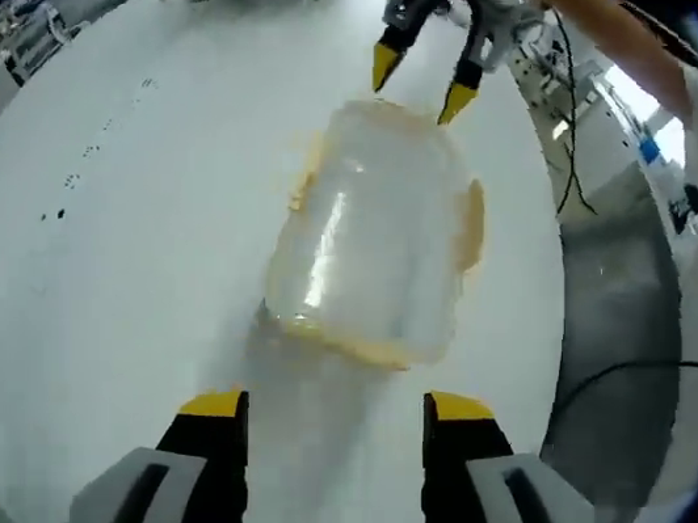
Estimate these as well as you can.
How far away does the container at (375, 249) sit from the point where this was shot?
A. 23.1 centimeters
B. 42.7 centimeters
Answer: A
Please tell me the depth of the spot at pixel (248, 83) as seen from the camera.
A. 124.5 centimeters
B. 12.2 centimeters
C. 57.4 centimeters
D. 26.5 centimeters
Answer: D
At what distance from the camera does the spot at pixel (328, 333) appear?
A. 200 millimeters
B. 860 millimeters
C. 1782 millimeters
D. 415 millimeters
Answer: A
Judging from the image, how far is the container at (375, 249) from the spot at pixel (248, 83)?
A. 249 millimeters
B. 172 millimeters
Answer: A
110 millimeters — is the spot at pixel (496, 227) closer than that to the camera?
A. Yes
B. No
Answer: B
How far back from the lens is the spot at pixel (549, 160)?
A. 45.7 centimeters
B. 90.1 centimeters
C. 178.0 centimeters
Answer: C
